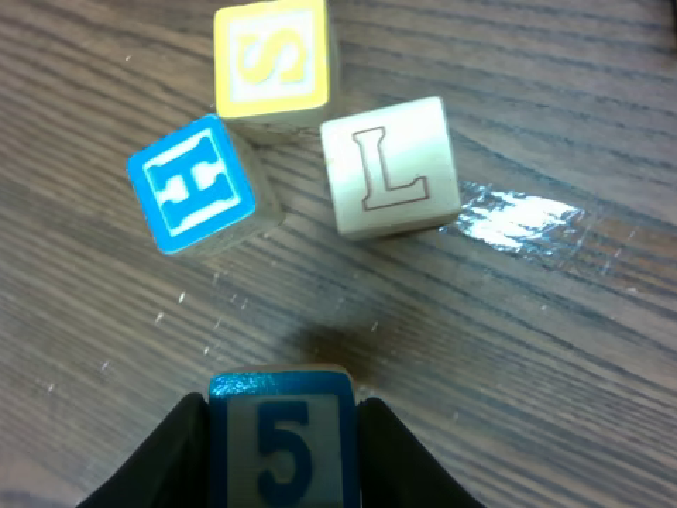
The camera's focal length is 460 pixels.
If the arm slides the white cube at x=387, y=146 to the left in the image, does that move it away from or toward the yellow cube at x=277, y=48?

toward

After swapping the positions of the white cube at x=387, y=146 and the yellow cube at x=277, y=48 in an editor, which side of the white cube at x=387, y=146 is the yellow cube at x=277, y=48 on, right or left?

right

